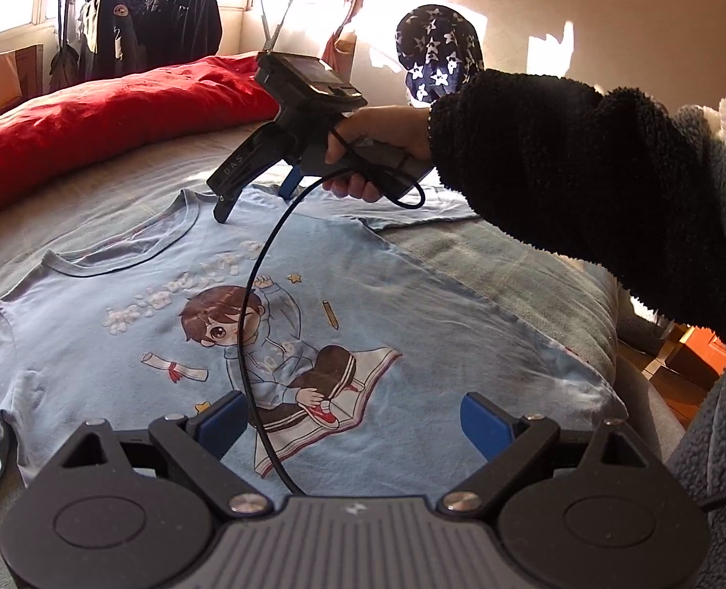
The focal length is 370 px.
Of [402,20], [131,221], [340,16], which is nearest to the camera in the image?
[131,221]

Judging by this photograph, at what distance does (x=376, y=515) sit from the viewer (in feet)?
0.18

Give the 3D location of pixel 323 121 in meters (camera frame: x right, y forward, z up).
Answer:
(-0.034, 0.291, 0.151)

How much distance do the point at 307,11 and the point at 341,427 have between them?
2.46m

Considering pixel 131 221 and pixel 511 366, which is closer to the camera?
pixel 511 366

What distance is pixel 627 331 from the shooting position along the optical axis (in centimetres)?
124.9

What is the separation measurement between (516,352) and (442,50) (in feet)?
3.44

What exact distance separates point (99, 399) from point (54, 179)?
1.725 feet

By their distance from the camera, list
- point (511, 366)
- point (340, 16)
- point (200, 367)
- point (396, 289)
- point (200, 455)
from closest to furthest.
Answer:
point (200, 455) → point (200, 367) → point (511, 366) → point (396, 289) → point (340, 16)

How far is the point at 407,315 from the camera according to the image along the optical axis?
28.8cm

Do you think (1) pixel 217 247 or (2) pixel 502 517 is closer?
(2) pixel 502 517

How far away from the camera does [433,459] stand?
0.19 meters

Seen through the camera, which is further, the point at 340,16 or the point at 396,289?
the point at 340,16

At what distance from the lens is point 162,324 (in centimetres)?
23.9

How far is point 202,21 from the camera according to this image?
48.15 inches

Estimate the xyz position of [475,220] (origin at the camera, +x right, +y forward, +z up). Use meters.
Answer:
(0.159, 0.492, 0.105)

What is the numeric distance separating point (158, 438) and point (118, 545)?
38 millimetres

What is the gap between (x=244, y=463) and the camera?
173 mm

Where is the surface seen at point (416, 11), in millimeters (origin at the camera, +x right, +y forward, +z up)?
(183, 940, 953)

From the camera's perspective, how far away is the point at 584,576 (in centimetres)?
3.5

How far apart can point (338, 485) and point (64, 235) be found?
0.41 m

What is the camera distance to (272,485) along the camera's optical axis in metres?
0.17

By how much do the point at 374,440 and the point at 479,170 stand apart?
0.20 metres
